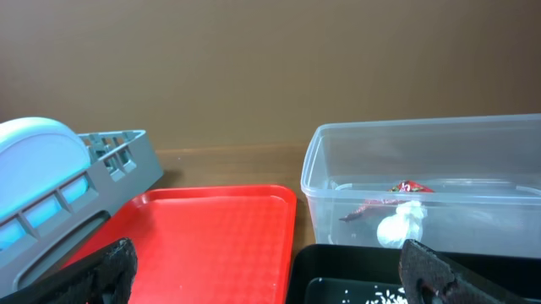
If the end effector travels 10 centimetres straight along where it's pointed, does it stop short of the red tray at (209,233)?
yes
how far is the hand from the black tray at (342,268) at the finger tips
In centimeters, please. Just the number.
23.0
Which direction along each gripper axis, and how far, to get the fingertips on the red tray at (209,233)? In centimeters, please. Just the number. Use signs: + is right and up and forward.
[-8.6, -19.9, 23.7]
